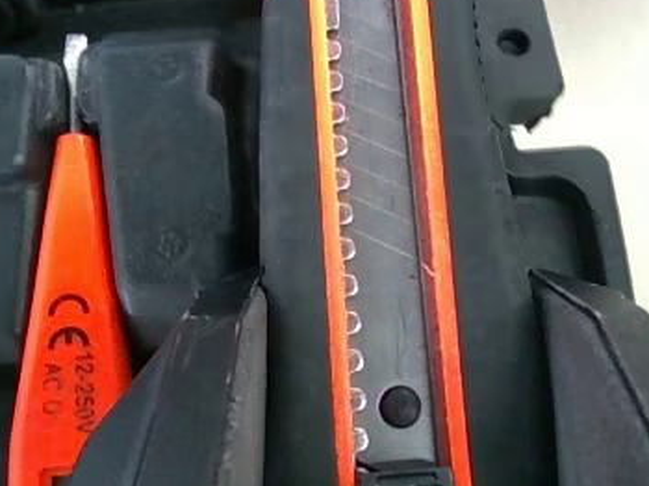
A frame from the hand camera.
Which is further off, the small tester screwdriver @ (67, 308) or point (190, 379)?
The small tester screwdriver @ (67, 308)
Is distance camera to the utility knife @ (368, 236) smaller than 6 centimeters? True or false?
False
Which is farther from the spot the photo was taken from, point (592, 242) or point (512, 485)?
Point (592, 242)
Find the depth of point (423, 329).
About 9.2 centimeters
